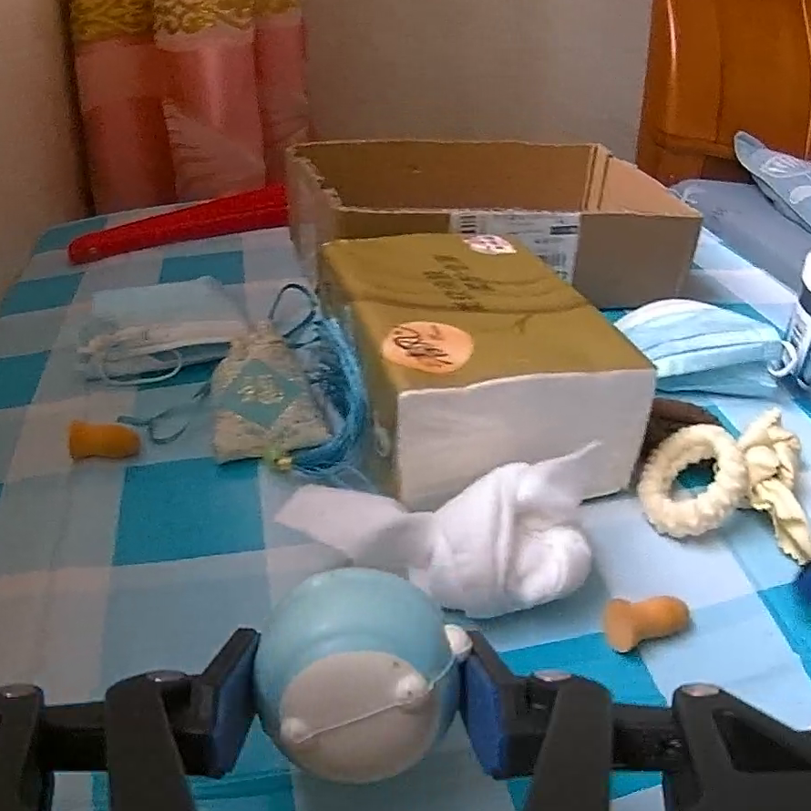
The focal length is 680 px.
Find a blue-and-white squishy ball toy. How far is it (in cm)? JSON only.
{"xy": [355, 676], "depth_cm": 12.4}
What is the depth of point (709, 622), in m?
0.206
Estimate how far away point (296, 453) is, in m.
0.271
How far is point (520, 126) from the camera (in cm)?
116.7
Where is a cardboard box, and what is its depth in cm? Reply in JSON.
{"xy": [613, 215], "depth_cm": 33.7}
